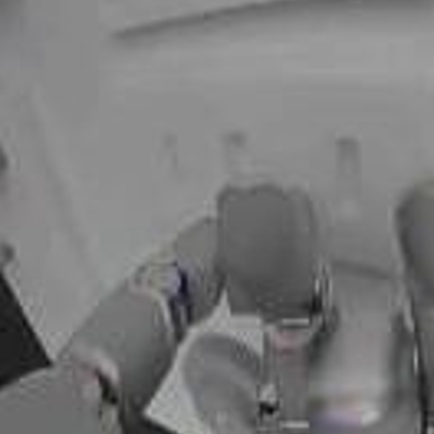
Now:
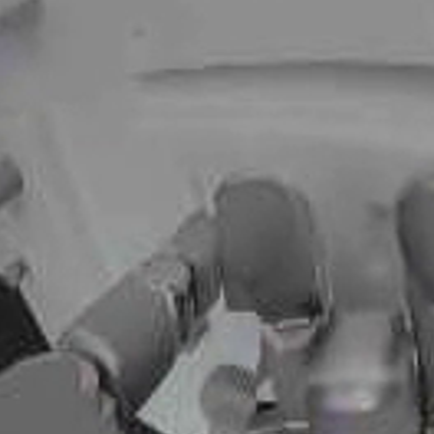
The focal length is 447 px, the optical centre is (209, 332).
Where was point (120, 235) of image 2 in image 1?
[100, 204]
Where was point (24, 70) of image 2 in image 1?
[6, 46]
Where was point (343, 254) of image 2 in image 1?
[314, 193]
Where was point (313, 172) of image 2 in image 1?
[281, 111]
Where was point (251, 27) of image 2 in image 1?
out of view
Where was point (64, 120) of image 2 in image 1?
[44, 92]
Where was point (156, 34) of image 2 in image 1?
out of view
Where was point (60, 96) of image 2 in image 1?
[41, 69]
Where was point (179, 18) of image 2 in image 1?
out of view
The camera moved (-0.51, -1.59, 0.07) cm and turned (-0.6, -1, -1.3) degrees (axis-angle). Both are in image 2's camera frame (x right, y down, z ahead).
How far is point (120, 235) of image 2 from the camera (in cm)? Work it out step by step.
In image 1: (100, 204)
Lens distortion: too large to triangulate
Depth by eye ≈ 21.1 cm
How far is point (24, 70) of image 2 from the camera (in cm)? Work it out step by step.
In image 1: (6, 46)
Lens distortion: too large to triangulate
Depth by eye ≈ 18.2 cm
